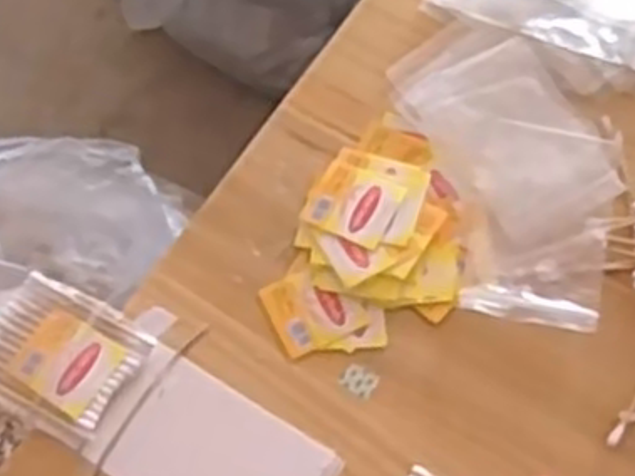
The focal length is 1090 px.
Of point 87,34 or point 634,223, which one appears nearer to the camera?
point 634,223

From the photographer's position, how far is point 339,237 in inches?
20.60

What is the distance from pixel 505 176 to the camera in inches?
21.11

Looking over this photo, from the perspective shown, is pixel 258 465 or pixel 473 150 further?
pixel 473 150

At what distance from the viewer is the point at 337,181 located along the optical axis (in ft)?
1.758

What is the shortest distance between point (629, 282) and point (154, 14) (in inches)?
27.55

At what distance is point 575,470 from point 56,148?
0.538 metres

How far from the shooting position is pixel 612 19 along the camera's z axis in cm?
55.1

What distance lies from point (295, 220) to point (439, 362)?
9.9cm

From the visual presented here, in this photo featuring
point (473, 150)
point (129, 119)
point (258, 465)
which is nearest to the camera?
point (258, 465)

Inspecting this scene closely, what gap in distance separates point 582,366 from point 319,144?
0.557 ft

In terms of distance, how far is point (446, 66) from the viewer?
0.560 meters

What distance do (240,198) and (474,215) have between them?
0.380 feet

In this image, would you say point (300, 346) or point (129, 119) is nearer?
point (300, 346)

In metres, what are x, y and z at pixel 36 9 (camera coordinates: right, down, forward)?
(-0.309, -0.251, 1.201)

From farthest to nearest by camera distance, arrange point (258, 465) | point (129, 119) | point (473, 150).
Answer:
point (129, 119)
point (473, 150)
point (258, 465)

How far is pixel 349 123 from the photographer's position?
1.823ft

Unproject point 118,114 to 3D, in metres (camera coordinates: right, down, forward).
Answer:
(-0.208, -0.129, 1.143)

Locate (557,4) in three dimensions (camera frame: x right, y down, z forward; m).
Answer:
(0.124, -0.121, 0.557)

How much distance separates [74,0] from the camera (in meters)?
1.195

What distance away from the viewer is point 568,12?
554mm

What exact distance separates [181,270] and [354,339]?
0.291 feet

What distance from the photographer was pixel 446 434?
49.3cm
